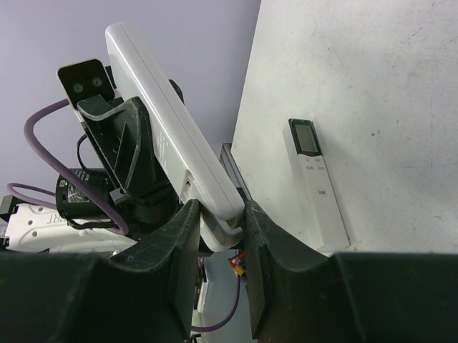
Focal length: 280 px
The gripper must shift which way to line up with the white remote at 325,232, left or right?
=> The answer is right.
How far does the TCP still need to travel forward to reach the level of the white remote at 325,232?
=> Around 4.0 cm to go.
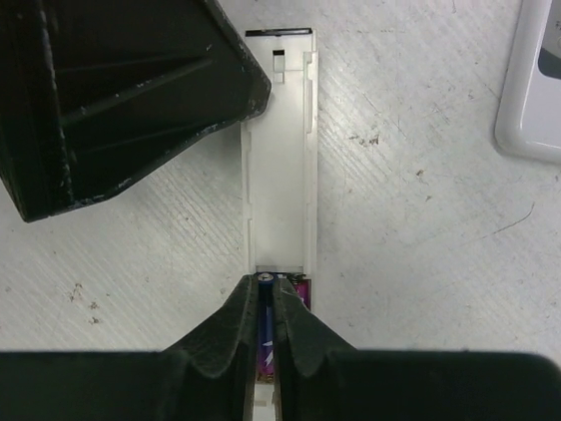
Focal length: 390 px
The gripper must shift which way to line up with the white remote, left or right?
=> The answer is right.
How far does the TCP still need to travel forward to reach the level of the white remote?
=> Around 4.5 cm to go.
